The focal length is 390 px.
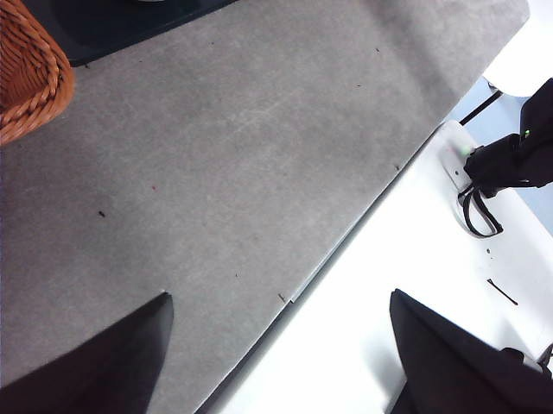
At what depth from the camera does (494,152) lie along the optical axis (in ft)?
1.59

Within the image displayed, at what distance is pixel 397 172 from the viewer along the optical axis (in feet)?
1.50

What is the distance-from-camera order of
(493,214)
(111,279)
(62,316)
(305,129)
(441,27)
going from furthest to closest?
(441,27) > (493,214) > (305,129) > (111,279) > (62,316)

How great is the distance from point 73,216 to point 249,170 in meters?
0.15

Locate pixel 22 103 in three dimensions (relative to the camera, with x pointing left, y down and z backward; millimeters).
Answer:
(151, -60, -228)

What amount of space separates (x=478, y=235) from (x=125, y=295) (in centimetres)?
41.8

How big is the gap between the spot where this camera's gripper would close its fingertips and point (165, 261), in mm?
200

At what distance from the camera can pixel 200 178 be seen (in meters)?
0.34

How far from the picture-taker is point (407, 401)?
0.37m

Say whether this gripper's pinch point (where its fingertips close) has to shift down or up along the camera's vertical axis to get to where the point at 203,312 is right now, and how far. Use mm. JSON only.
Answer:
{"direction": "down", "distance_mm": 52}

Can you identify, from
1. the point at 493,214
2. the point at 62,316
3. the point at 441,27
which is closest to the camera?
the point at 62,316

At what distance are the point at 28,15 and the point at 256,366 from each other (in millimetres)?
288

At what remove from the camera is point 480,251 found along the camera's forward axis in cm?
48.9

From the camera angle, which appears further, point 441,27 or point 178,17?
point 441,27

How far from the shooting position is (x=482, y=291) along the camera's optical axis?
1.542ft

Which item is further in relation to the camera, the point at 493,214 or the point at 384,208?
the point at 493,214

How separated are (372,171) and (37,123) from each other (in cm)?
32.1

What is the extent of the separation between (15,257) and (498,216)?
538 mm

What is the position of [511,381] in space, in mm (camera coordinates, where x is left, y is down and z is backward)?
(-42, 32, -72)

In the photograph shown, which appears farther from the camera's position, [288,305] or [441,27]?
[441,27]

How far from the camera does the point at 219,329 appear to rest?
307 millimetres

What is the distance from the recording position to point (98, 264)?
10.95 inches

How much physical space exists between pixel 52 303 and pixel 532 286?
0.55 m

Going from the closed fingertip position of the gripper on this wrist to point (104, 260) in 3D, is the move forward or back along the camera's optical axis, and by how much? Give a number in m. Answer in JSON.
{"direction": "forward", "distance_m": 0.157}

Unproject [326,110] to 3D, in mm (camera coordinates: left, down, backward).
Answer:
(-47, -106, -429)

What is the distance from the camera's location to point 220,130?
0.36 metres

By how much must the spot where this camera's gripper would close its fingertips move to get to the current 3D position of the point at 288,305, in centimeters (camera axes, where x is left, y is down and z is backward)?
(-0.3, 5.8, -22.4)
